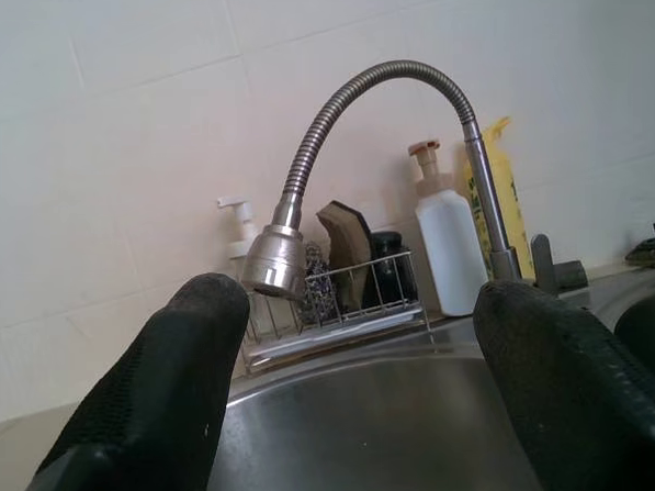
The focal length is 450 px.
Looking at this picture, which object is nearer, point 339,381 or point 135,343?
point 135,343

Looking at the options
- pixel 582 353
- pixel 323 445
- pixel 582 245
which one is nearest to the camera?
pixel 582 353

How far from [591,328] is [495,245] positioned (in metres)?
0.372

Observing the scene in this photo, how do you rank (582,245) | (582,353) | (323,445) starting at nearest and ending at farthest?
(582,353) < (323,445) < (582,245)

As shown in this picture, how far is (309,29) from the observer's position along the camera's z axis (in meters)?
0.538

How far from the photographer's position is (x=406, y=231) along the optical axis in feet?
1.751

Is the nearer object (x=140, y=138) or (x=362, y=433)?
(x=362, y=433)

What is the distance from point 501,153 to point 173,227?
39.4 centimetres

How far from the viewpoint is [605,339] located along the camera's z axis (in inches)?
2.60

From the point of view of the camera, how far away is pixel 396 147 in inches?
21.02

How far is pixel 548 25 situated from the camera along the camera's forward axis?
20.74 inches

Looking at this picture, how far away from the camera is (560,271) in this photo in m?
0.508

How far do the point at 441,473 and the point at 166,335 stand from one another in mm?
399

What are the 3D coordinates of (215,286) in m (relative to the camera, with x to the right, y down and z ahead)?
(-0.023, 0.008, 0.093)

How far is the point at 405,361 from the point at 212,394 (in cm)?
36.9

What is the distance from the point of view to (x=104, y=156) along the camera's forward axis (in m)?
0.551

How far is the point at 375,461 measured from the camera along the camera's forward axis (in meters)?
0.417

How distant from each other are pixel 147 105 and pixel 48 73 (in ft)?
0.419

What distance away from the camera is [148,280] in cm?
55.6

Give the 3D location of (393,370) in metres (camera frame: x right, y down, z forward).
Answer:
(0.063, 0.120, 0.429)

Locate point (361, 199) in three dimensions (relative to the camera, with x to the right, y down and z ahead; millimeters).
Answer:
(41, -55, 539)

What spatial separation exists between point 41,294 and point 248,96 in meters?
0.354

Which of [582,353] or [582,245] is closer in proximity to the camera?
[582,353]
